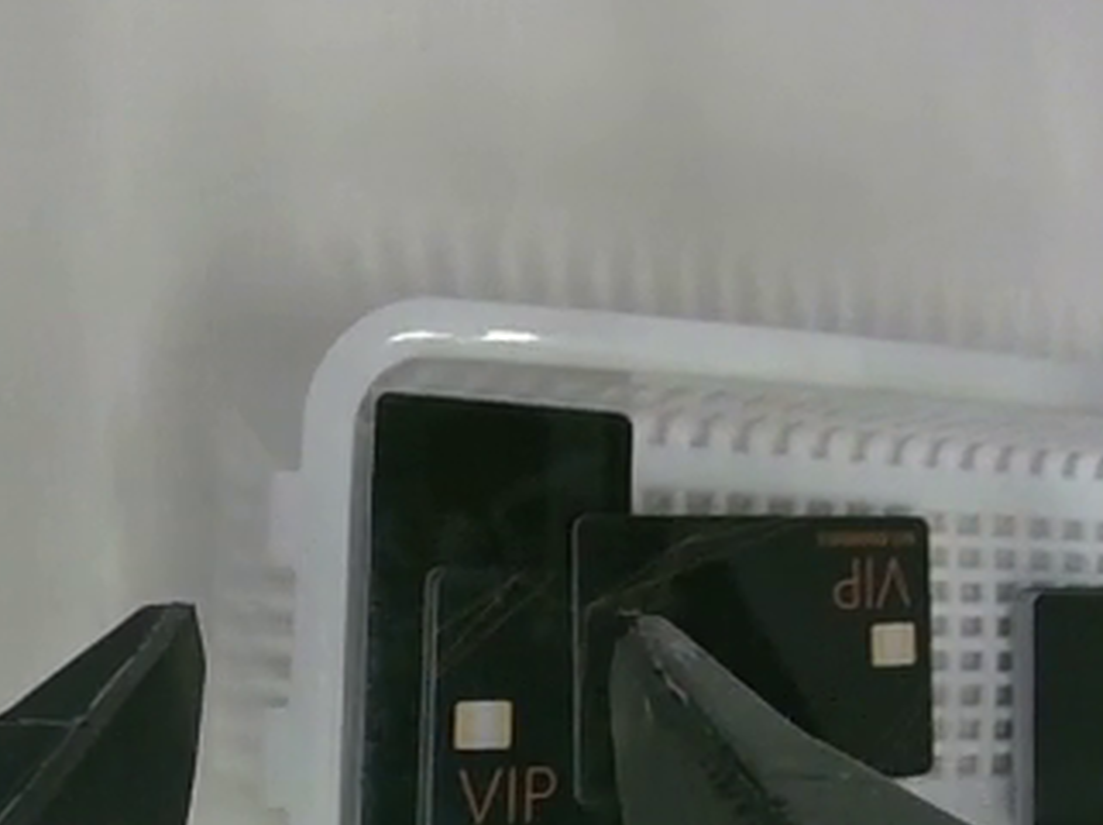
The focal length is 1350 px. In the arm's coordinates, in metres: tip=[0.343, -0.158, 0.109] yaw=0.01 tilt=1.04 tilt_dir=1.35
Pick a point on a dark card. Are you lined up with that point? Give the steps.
Dark card: at (809, 606)
Spot straight below the gripper: (207, 651)
Error right in the picture ≈ 0.128 m
Error up in the picture ≈ 0.009 m
Picture right, in the arm's axes = (cos(yaw), sin(yaw)) = (cos(0.01), sin(0.01)) = (1.000, 0.010)
Picture up, in the arm's axes = (-sin(yaw), cos(yaw)) = (-0.010, 1.000)
Move = error right × picture right + error up × picture up = 0.128 × (1.000, 0.010) + 0.009 × (-0.010, 1.000) = (0.128, 0.010) m
Target = tip + move = (0.343, -0.158) + (0.128, 0.010) = (0.471, -0.148) m
Distance to move = √(0.128² + 0.010²) = 0.128 m
Lined up (within 0.02 m)? 0.128 ≥ 0.02, so no
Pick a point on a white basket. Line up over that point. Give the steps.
White basket: at (1053, 476)
Spot straight below the gripper: (207, 651)
Error right in the picture ≈ 0.200 m
Error up in the picture ≈ 0.040 m
Picture right, in the arm's axes = (cos(yaw), sin(yaw)) = (cos(0.01), sin(0.01)) = (1.000, 0.010)
Picture up, in the arm's axes = (-sin(yaw), cos(yaw)) = (-0.010, 1.000)
Move = error right × picture right + error up × picture up = 0.200 × (1.000, 0.010) + 0.040 × (-0.010, 1.000) = (0.200, 0.042) m
Target = tip + move = (0.343, -0.158) + (0.200, 0.042) = (0.543, -0.116) m
Distance to move = √(0.200² + 0.042²) = 0.204 m
Lined up to begin with (within 0.02 m)? 0.204 ≥ 0.02, so no
